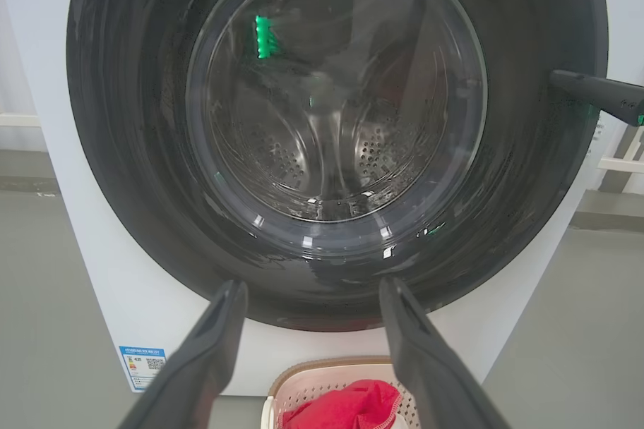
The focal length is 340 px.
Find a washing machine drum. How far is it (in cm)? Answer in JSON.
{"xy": [335, 139], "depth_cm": 38.4}
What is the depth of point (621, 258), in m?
1.086
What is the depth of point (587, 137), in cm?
30.6
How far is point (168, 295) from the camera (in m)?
0.447
